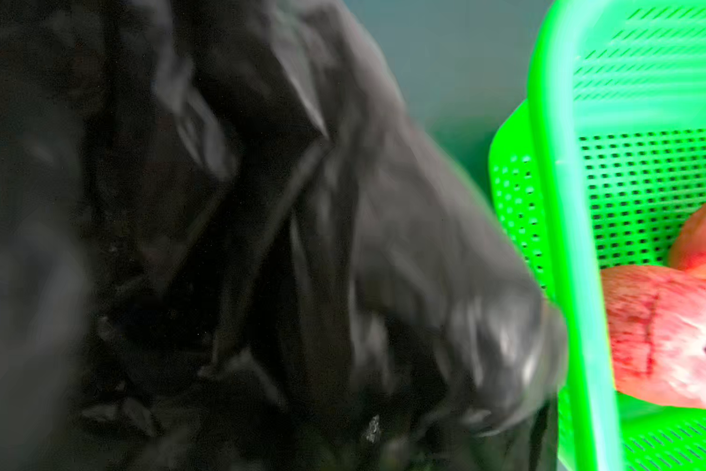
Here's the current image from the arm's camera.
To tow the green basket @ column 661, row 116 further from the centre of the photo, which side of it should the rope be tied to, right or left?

right

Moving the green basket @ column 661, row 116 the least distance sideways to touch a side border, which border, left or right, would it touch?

right

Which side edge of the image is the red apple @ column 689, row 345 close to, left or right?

right

